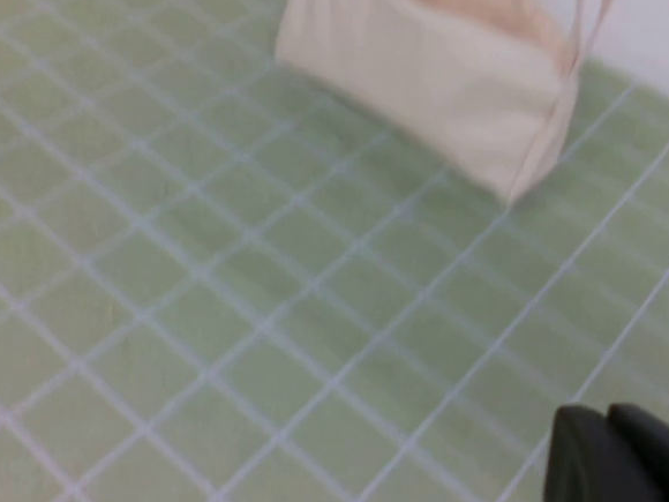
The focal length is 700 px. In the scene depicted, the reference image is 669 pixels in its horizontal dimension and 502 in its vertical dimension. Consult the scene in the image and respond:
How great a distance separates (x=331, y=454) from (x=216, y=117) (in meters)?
0.233

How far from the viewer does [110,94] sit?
1.492 ft

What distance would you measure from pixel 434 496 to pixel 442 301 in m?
0.110

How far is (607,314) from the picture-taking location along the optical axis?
407 mm

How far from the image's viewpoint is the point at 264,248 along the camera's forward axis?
0.401 metres

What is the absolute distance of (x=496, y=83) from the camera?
38.3cm

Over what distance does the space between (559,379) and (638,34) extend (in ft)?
0.954

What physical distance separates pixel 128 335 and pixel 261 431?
86mm

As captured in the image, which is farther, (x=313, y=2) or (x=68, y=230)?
(x=313, y=2)

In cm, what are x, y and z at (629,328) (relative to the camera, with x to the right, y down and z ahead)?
(16.8, 4.4, 40.3)

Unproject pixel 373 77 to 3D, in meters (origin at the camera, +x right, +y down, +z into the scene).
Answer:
(0.024, -0.106, 0.434)

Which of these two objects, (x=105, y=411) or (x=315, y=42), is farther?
(x=315, y=42)

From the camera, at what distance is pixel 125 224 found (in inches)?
15.68

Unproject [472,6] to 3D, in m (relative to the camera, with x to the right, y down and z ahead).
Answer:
(0.083, -0.148, 0.431)

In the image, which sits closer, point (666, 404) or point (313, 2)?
point (666, 404)

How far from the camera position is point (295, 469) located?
33.0 centimetres

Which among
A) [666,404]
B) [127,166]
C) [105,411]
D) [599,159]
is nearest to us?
[105,411]

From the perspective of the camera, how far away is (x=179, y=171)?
1.398 feet

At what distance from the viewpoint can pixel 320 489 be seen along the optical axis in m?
0.326

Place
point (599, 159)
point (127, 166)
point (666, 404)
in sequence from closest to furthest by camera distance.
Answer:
1. point (666, 404)
2. point (127, 166)
3. point (599, 159)

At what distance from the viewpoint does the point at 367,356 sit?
1.213ft

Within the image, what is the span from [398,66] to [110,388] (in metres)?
0.240

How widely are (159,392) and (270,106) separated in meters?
0.213
